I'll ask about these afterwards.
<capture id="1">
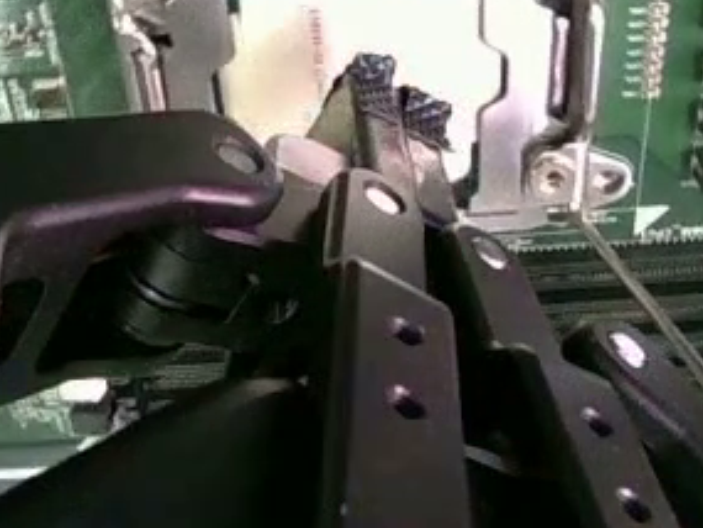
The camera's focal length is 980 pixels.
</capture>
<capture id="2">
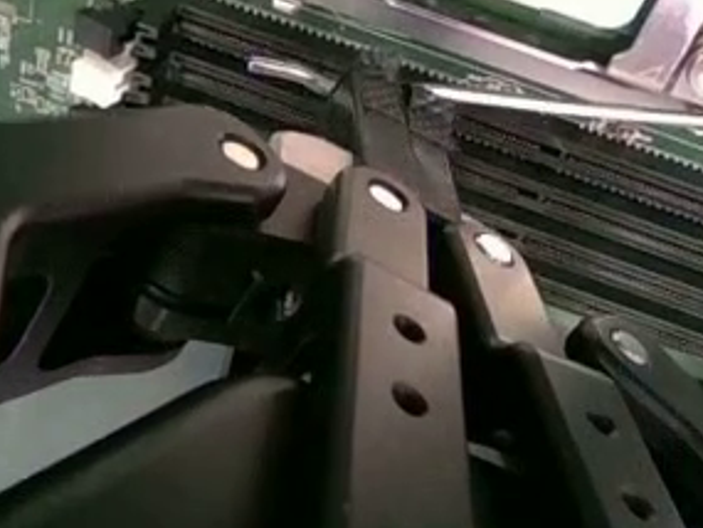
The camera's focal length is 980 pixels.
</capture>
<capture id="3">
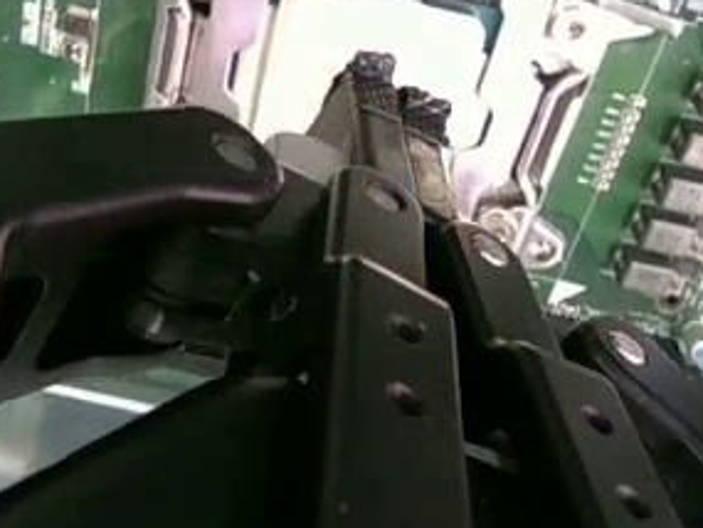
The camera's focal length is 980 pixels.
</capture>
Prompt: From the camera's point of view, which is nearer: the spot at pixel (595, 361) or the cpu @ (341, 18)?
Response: The spot at pixel (595, 361)

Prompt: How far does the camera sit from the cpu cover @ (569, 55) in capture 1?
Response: Around 6.8 inches

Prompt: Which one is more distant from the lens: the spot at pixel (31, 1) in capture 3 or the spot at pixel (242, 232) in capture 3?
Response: The spot at pixel (31, 1) in capture 3

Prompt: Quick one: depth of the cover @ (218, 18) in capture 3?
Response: Around 7.0 inches

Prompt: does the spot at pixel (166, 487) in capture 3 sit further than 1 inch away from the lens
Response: Yep

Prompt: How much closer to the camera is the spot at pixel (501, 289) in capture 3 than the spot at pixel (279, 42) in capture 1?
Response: 1.8 inches

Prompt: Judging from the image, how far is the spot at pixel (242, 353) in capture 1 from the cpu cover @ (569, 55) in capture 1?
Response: Around 3.5 inches

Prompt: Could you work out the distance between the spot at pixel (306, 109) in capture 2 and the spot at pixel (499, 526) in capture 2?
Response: Around 3.9 inches

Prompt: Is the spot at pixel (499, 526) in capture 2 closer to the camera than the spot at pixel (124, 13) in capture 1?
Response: Yep

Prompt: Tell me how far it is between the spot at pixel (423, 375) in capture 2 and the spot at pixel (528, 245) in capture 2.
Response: Around 4.0 inches

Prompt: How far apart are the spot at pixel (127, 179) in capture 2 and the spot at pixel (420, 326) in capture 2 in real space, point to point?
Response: Around 1.3 inches

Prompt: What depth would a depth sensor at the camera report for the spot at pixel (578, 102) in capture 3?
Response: Around 7.4 inches

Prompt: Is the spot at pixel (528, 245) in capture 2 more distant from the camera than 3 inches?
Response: Yep

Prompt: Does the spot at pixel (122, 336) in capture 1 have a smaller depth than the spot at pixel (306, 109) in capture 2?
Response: Yep

